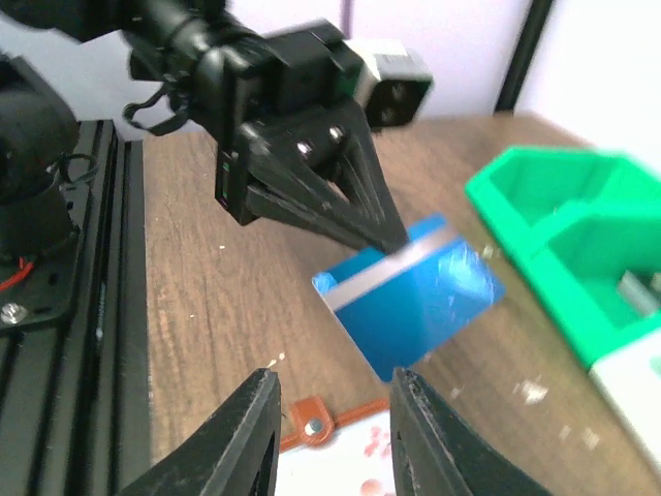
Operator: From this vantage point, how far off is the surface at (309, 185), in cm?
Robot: Around 18.0 centimeters.
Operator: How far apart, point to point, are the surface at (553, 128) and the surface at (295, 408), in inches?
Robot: The distance is about 28.3 inches.
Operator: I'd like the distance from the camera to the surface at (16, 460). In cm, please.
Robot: Close to 22.6 centimeters.
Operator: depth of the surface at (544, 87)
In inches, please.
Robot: Somewhere near 29.4 inches.
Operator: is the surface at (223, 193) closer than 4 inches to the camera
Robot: No
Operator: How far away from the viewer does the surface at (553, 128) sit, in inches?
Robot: Its depth is about 28.7 inches.
